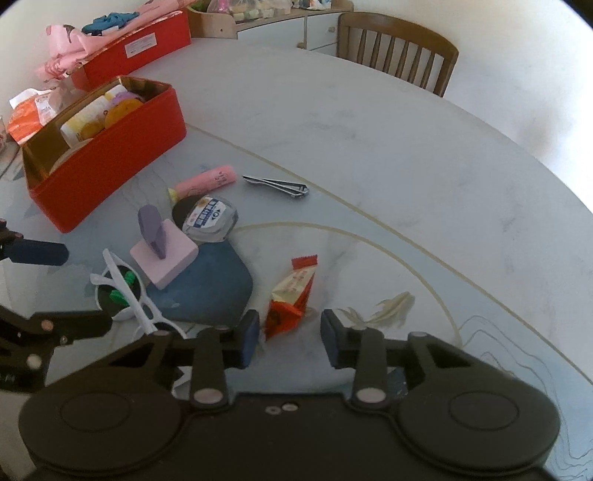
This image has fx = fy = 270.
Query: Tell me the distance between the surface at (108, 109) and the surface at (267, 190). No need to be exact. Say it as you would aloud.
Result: Twenty-seven centimetres.
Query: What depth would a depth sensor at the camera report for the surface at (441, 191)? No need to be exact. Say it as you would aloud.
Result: Twenty-three centimetres.
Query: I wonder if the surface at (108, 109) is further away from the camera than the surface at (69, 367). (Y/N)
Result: Y.
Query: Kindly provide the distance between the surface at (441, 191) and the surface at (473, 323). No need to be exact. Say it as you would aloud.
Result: Thirteen centimetres.
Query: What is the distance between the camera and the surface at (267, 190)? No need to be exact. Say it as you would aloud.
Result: Twenty-three centimetres.
